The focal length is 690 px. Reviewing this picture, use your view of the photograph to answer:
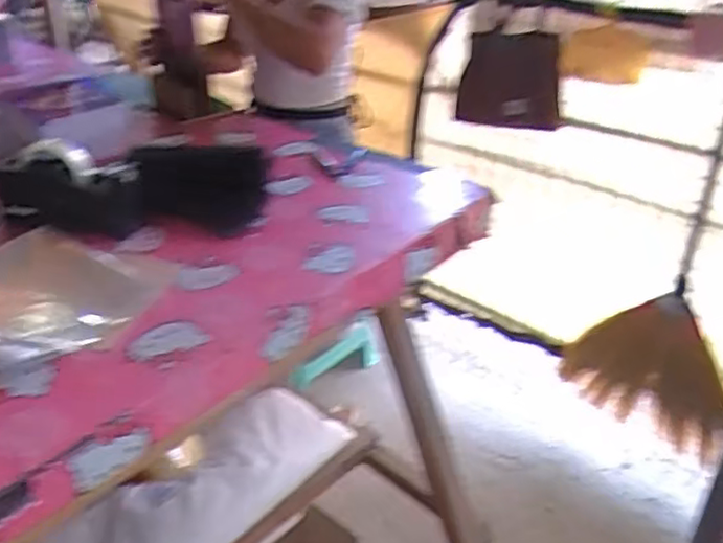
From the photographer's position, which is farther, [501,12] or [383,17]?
[383,17]

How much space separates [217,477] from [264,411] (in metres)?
0.230

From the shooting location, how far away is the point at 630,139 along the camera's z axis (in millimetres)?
1533

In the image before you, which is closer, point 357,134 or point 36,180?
point 36,180

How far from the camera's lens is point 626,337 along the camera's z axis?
172.2 centimetres

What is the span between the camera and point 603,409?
1869 mm

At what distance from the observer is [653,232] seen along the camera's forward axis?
1.592 m

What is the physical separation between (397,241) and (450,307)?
111.3 centimetres

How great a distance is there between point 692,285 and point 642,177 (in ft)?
0.890

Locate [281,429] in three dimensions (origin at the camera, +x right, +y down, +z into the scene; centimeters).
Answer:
(-16.8, 33.3, 147.8)

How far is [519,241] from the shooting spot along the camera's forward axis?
6.032 ft

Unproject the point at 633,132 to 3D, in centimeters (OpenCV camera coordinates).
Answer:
(60.8, -31.1, 152.9)

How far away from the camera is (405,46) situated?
6.361 ft

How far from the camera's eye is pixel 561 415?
1.958 meters

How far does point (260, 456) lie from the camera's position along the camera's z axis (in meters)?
1.345

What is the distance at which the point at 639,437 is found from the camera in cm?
184.1

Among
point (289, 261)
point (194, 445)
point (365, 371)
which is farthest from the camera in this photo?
point (365, 371)

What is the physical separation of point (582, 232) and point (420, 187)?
731mm

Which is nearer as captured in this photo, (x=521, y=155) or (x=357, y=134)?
(x=521, y=155)

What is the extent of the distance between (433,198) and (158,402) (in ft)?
1.974

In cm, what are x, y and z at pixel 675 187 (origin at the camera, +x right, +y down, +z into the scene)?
(69.2, -18.5, 151.4)

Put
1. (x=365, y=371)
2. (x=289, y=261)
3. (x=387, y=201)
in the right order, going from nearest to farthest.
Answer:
(x=289, y=261)
(x=387, y=201)
(x=365, y=371)

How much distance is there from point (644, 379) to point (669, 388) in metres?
0.061
